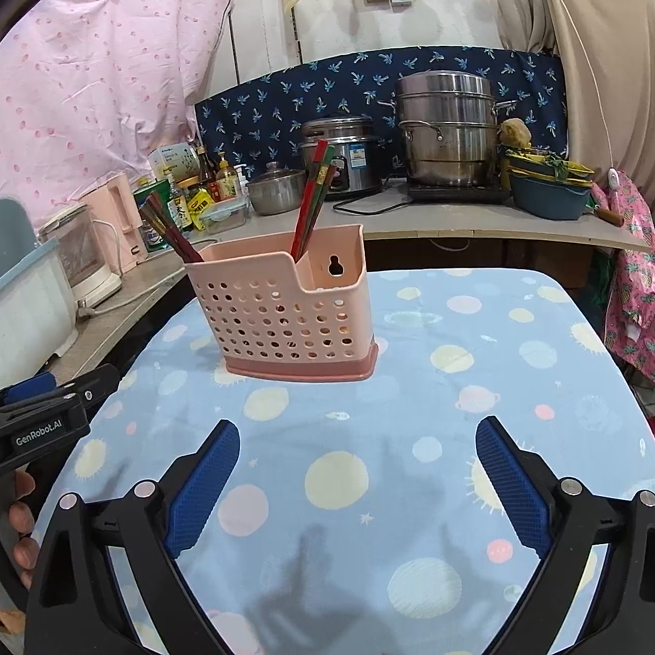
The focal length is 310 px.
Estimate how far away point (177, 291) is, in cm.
56.9
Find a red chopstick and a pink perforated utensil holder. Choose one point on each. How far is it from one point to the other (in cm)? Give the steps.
Red chopstick: pixel (321, 146), depth ≈ 22.9 cm
Pink perforated utensil holder: pixel (282, 319), depth ≈ 29.5 cm
Offset in the image plane ≈ 15.1 cm
Depth offset = 29.5 - 22.9 = 6.6 cm
Distance = √(offset in the image plane² + depth offset²) = √(15.1² + 6.6²) = 16.5 cm
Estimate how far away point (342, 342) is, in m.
0.301
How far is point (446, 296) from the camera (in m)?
0.432
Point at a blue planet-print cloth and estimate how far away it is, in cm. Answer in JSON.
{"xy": [357, 530], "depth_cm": 19.6}
